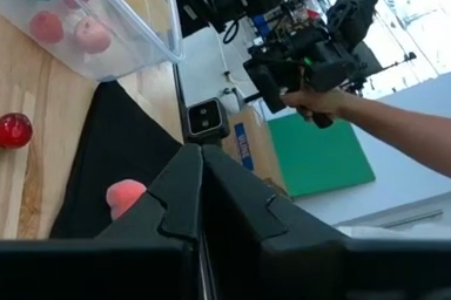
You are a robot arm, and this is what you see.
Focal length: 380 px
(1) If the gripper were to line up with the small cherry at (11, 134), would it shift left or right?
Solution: left
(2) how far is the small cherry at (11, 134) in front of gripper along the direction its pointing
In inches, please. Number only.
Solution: 4.0
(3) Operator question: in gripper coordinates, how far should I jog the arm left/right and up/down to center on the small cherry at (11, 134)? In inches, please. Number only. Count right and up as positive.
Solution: -4.1, -1.5
